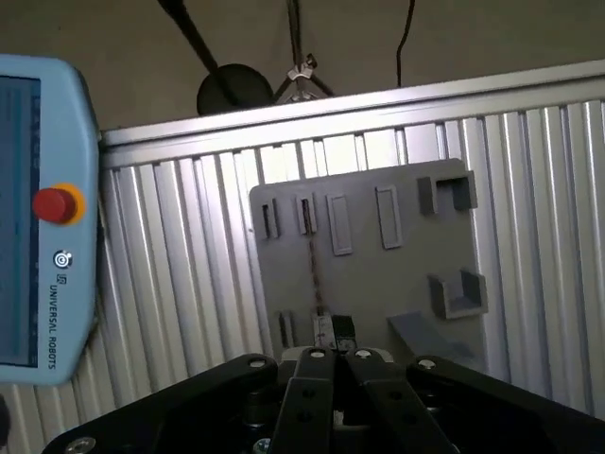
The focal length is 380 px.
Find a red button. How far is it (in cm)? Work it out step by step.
Pixel: (53, 205)
Endpoints: (51, 221), (57, 188)
Span in the image = √((57 − 51)² + (221 − 188)²) = 34 px
True span ≈ 2.7 cm
Distance from the camera = focal length × true span / span in the image = 380 × 2.7 / 34 = 30.2 cm
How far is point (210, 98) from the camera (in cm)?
110.7
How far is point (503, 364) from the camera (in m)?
0.374
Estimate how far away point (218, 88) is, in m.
1.100
